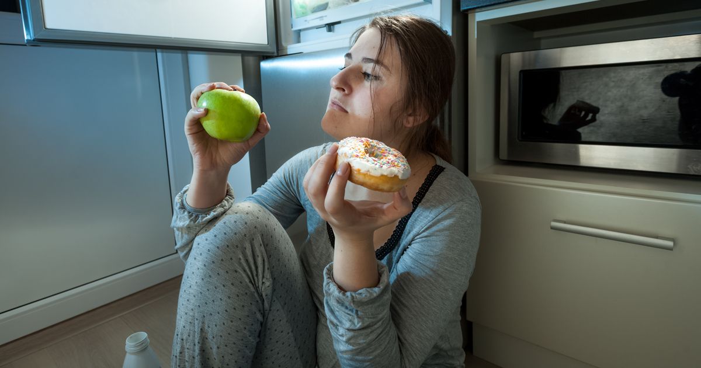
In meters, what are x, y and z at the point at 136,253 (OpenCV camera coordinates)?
(-0.93, 0.30, 1.81)

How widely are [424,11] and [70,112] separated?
132 centimetres

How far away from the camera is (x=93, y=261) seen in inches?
66.0

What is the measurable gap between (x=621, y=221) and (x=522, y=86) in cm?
43

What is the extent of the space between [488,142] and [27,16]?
1150 millimetres

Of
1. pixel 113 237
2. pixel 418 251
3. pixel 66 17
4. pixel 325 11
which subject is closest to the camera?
pixel 418 251

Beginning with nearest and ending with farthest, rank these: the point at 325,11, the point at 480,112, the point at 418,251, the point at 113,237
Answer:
the point at 418,251, the point at 480,112, the point at 325,11, the point at 113,237

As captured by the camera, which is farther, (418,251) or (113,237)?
(113,237)

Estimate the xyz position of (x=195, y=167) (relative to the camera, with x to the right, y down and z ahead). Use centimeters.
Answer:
(-32, -3, 85)

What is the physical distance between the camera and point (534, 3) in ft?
3.15

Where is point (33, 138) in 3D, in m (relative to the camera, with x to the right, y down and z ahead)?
(-1.11, -0.16, 1.46)

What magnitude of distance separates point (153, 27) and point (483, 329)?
1245 mm

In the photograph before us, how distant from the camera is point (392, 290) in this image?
75 cm

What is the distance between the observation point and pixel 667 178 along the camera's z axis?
100 centimetres

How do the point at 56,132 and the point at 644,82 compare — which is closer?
the point at 644,82

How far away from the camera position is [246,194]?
1.60m

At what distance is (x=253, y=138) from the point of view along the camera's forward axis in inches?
34.2

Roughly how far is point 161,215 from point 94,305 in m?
0.44

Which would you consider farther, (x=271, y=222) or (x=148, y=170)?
(x=148, y=170)

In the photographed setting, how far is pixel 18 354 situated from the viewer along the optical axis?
140 cm

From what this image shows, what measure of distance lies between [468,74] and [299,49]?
571 millimetres

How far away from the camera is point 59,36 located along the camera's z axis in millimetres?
913

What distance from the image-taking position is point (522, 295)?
1101mm
